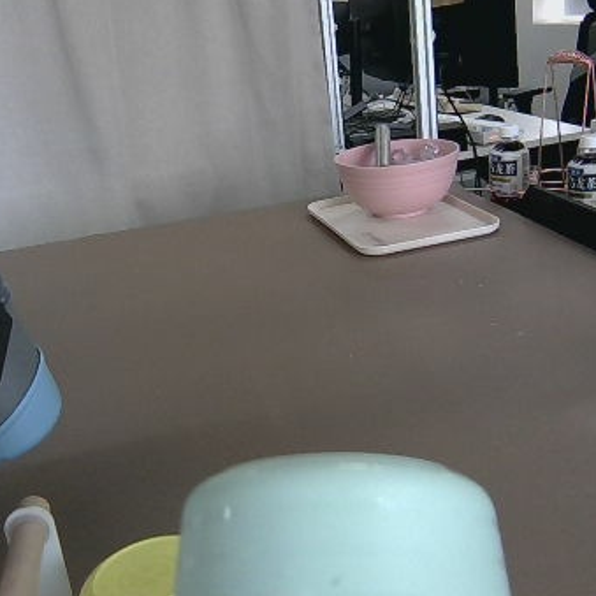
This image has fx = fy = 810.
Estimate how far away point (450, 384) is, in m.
0.758
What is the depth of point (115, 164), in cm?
197.1
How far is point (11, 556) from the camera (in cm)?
30.5
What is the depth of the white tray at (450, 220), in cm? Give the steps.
Actual size ≈ 26.2 cm
Edges: (324, 225), (498, 225)
Apparent size = 498 − 324 = 174 px
Depth = focal length × actual size / apparent size = 810 × 26.2 / 174 = 122.0 cm
